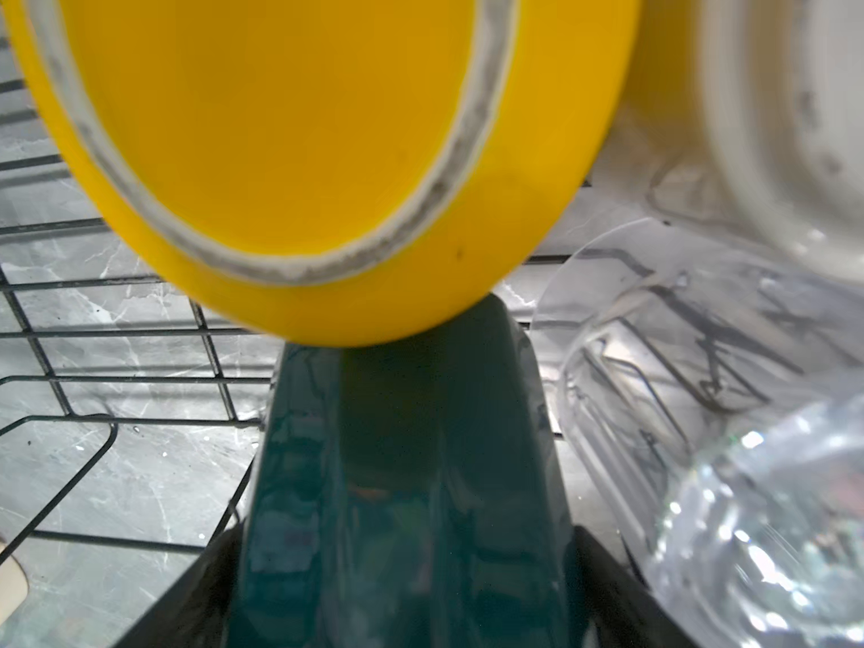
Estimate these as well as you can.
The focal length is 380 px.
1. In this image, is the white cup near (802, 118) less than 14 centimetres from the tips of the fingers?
Yes
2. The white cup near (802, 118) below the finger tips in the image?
No
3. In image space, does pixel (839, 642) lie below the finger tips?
Yes
